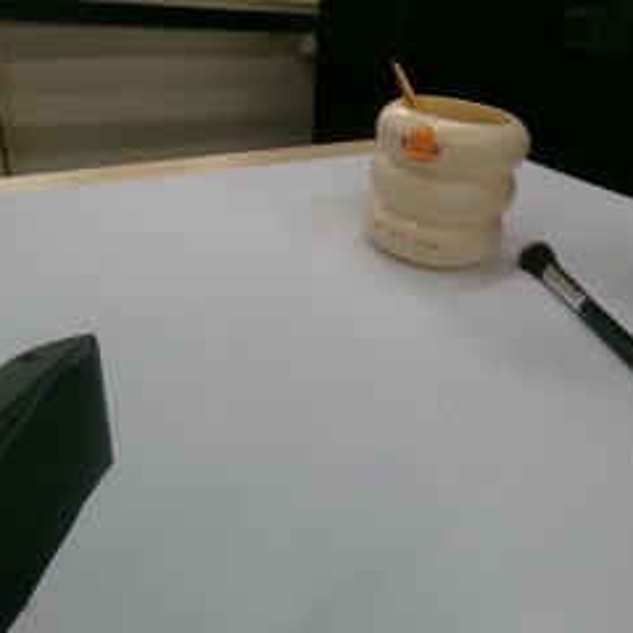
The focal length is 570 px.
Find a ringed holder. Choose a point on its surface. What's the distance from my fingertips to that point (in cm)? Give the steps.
Where the fingertips would meet: pixel (370, 355), depth: about 11.4 cm
Ringed holder: pixel (449, 185), depth: about 36.4 cm
Forward = object depth - fingertip depth = 36.4 - 11.4 = 25.0 cm
Right of the fingertips: about 7.1 cm
Down from the fingertips: about -9.1 cm
Total distance = sqrt(forward^2 + right^2 + down^2) = sqrt(25.0^2 + 7.1^2 + (-9.1)^2) = 27.5 cm
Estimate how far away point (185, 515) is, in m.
0.203
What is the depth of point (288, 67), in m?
1.834
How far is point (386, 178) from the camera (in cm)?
38.5
